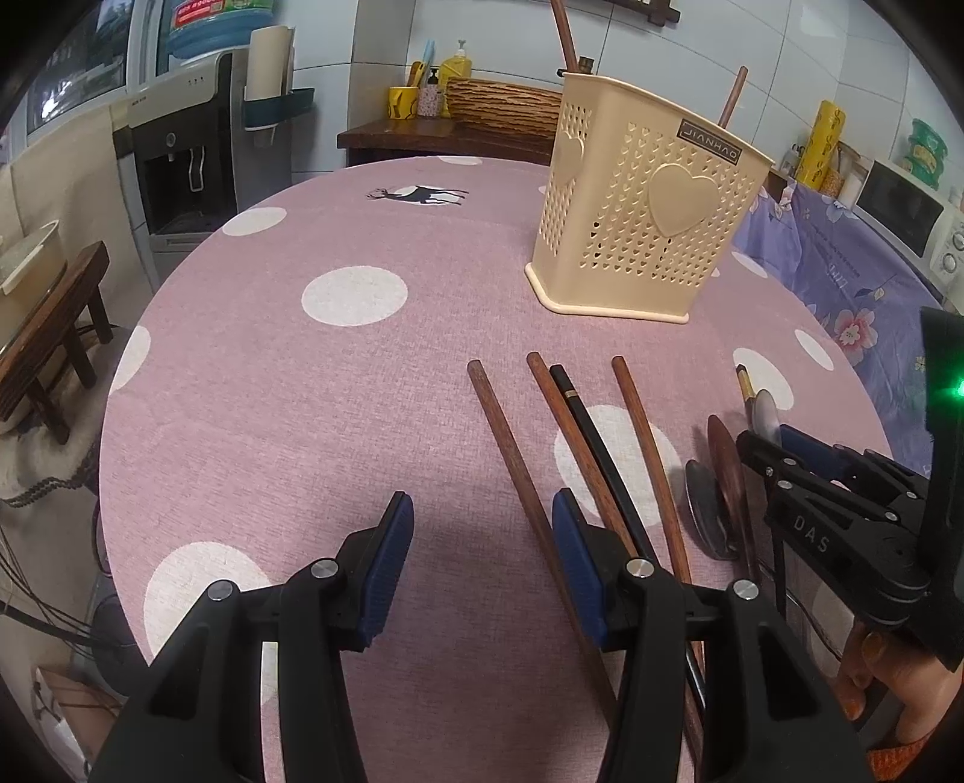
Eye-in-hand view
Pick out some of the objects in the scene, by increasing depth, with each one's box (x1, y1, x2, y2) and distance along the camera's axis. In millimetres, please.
brown wooden spoon: [707, 415, 761, 585], 151 mm
wooden chopstick: [612, 356, 692, 584], 152 mm
beige plastic basket: [525, 73, 772, 323], 172 mm
woven brown basket: [446, 79, 561, 139], 593 mm
yellow cup: [388, 86, 419, 119], 757 mm

